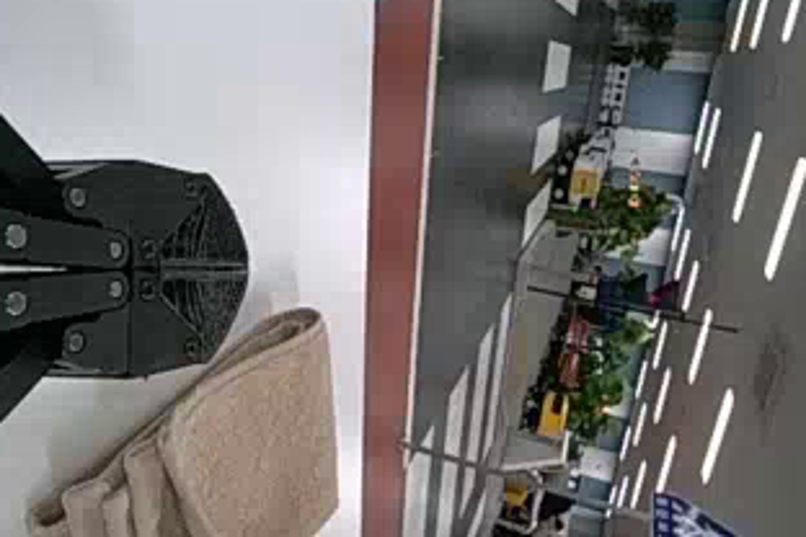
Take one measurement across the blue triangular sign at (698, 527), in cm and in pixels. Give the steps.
Real span ≈ 42.3 cm
Edge pixels: (652, 527), (727, 527)
Span in pixels = 727 - 652 = 75 px
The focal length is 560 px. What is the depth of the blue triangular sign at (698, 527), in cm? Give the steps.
Distance from the camera = focal length · real span / span in pixels = 560 · 42.3 / 75 = 315.8 cm
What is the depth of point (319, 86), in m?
0.42
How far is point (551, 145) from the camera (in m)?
7.67
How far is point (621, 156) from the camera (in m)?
14.21
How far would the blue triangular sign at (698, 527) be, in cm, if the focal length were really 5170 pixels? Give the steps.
Distance from the camera = focal length · real span / span in pixels = 5170 · 42.3 / 75 = 2915.9 cm
